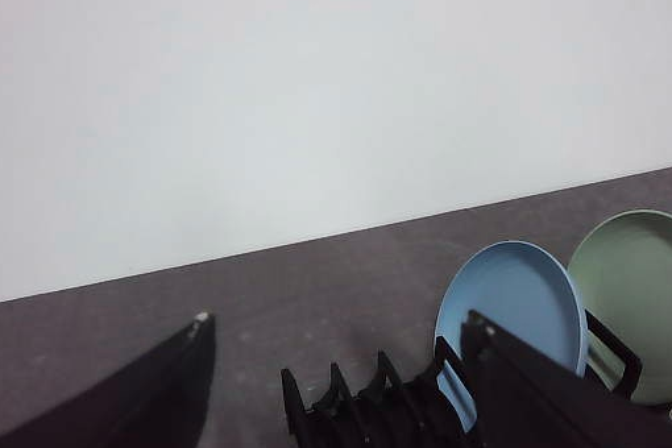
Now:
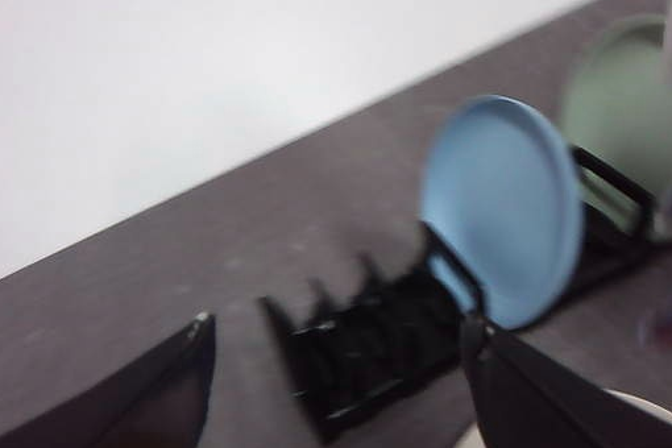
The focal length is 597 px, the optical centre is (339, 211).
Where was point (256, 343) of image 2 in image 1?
[259, 414]
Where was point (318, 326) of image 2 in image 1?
[322, 409]
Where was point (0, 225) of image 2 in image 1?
[31, 250]
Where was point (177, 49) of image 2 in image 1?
[243, 137]
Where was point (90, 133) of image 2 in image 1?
[143, 189]
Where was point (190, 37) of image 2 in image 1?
[257, 131]
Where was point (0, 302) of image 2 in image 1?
[7, 322]
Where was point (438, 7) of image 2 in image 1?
[465, 159]
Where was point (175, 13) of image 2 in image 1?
[252, 109]
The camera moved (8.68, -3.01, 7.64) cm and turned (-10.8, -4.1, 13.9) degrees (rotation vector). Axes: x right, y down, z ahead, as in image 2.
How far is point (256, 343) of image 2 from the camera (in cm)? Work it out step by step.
Same point in image 1: (259, 414)
Lens distortion: small
With the camera's turn undone = (259, 414) rotated by (10.8, 4.1, -13.9) degrees = (340, 302)
Shift in x = 340 − 256 = 84 px
Pixels from centre = 340 − 339 = 1 px
Depth = (focal length × move right − pixels from centre × move ahead) ÷ shift = (597 × 8.68 − 1 × 7.64) ÷ 84 = (5181.96 − 7.64) ÷ 84 = 5174.32 ÷ 84 = 61.6 cm
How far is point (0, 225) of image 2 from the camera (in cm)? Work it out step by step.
Same point in image 1: (31, 250)
Lens distortion: small
With the camera's turn undone = (31, 250) rotated by (10.8, 4.1, -13.9) degrees = (89, 204)
Shift in x = 89 − 0 = 89 px
Pixels from centre = 89 − 339 = -250 px
Depth = (focal length × move right − pixels from centre × move ahead) ÷ shift = (597 × 8.68 − (-250) × 7.64) ÷ 89 = (5181.96 − (-1910)) ÷ 89 = 7091.96 ÷ 89 = 79.7 cm
